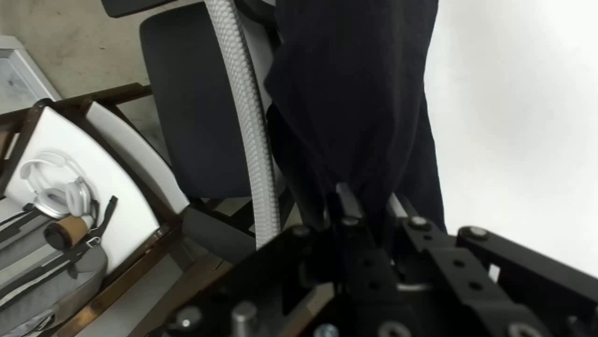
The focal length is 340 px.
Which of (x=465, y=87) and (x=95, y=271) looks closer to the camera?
(x=465, y=87)

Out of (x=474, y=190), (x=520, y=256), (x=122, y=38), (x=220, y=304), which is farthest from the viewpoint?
(x=122, y=38)

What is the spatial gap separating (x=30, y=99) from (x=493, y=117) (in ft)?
5.581

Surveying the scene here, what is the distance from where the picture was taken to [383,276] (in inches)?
3.61

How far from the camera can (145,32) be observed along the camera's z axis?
841 mm

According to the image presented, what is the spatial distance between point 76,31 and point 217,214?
111.0cm

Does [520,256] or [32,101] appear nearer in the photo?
[520,256]

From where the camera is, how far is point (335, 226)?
12.7cm

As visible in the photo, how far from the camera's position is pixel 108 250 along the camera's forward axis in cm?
93.8

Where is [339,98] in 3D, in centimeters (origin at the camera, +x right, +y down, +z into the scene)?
(1.9, -3.4, 16.3)

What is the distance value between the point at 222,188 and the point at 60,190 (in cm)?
42.6

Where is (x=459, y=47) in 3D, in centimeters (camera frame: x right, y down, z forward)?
(23.1, -17.6, 49.8)

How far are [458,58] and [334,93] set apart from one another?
1.380 feet

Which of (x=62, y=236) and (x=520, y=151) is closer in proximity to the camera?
(x=520, y=151)

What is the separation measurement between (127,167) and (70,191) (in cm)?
14.8

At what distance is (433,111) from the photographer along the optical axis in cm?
53.2

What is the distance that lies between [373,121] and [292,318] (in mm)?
91

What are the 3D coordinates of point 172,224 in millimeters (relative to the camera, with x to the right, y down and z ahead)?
(-334, 145, 896)

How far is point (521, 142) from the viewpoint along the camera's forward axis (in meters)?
0.514

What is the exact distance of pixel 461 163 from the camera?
0.544 meters

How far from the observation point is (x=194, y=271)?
1308mm

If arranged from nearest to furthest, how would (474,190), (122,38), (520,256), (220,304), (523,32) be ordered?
(220,304)
(520,256)
(523,32)
(474,190)
(122,38)

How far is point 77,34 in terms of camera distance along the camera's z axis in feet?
4.529
